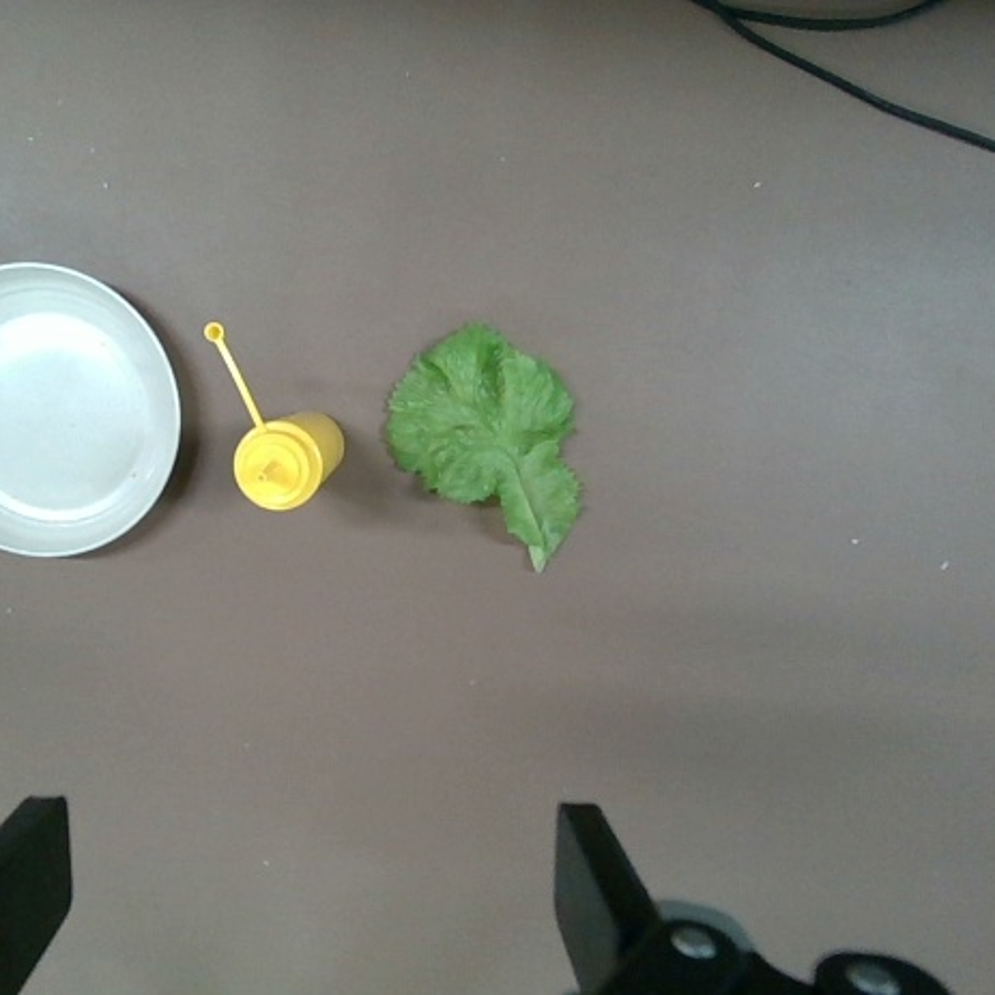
Relative to the green lettuce leaf located at column 482, row 413, is the yellow squeeze bottle located at column 286, row 456 on the left or the right in the image?
left

In the direction the gripper is pointing, would moving 60 centimetres leave the fingertips short of the yellow squeeze bottle located at column 286, row 456? Reply YES or NO.
NO

Does pushing the gripper 80 centimetres ahead make its fingertips undershoot the green lettuce leaf located at column 482, row 413? Reply YES or NO.
NO

